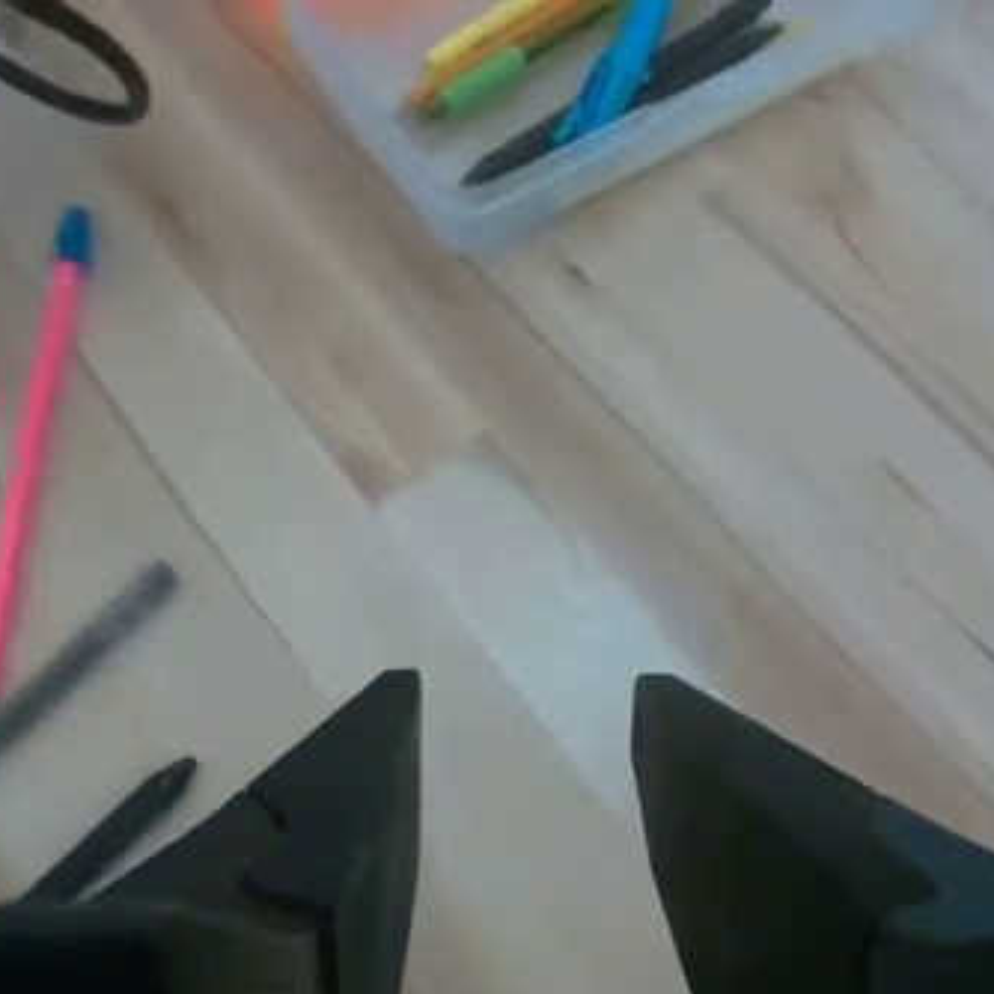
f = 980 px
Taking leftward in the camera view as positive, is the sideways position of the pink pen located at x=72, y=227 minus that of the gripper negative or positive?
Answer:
Positive
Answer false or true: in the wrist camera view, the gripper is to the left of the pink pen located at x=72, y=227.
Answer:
False
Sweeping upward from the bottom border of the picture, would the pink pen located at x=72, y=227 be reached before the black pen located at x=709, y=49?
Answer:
Yes
